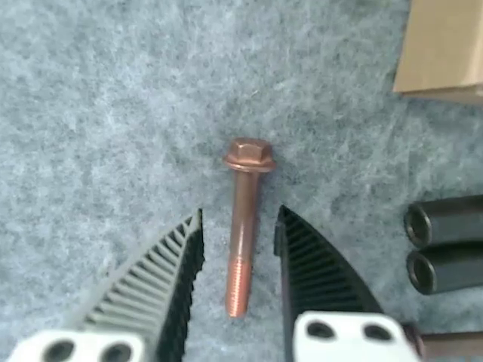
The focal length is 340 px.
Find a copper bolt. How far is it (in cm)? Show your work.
Position in the image: (243, 226)
Endpoints: (249, 139), (250, 286)
Apparent span = sqrt((250 - 249)^2 + (286 - 139)^2) = 147 px
Actual span: about 6.0 cm
Depth = focal length * actual span / apparent span = 340 * 6.0 / 147 = 13.9 cm
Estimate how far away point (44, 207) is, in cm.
13.2
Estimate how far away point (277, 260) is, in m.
0.141
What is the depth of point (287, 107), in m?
0.127
